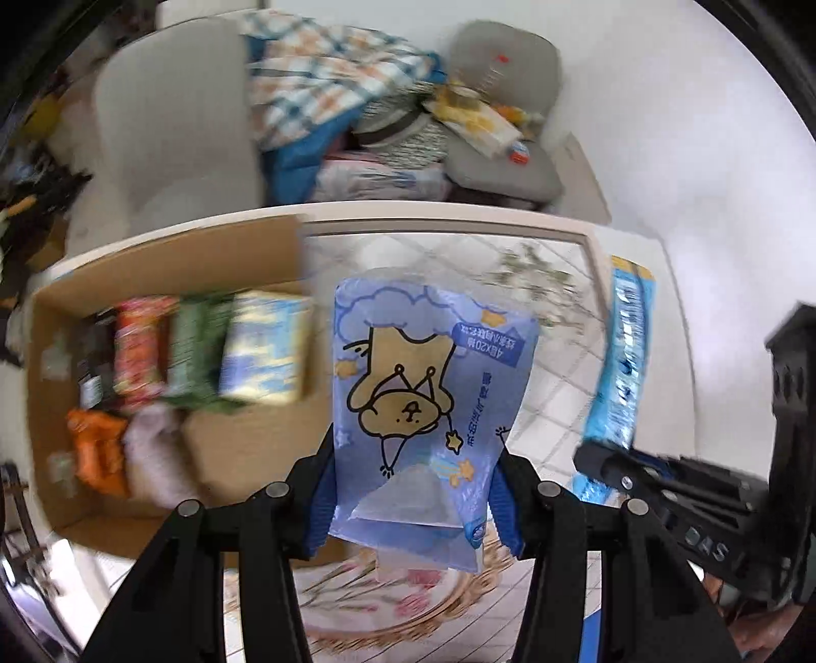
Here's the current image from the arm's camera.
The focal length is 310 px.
open gripper how much for the bear-print tissue pack?
(a) 2.0 inches
(b) 3.7 inches
(c) 7.0 inches
(d) 13.1 inches
Answer: (a)
What distance is there between the bear-print tissue pack at column 432, row 364 and the cardboard box at column 239, row 452?
(a) 10.8 inches
(b) 3.0 inches
(c) 5.7 inches
(d) 20.5 inches
Answer: (a)
Estimate the camera's range to the bear-print tissue pack.
(a) 13.2 inches
(b) 3.2 inches
(c) 26.9 inches
(d) 6.5 inches
Answer: (b)
Say the depth of the cardboard box at column 239, row 452.
(a) 29.7 inches
(b) 17.6 inches
(c) 10.4 inches
Answer: (c)
